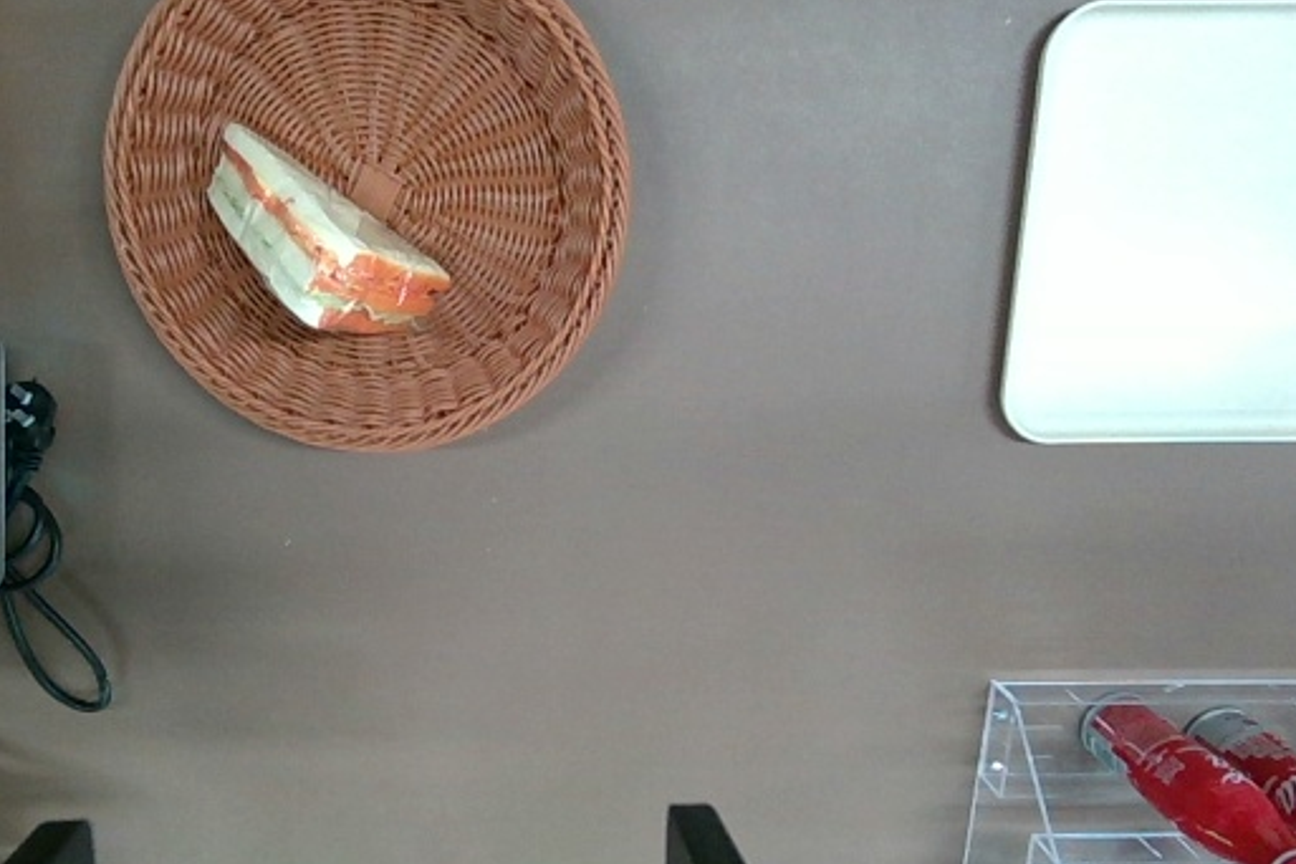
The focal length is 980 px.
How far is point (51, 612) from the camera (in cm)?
65.9
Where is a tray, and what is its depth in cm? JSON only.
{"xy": [1181, 213], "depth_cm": 60.6}
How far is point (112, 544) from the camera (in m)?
0.655
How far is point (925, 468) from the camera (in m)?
0.648
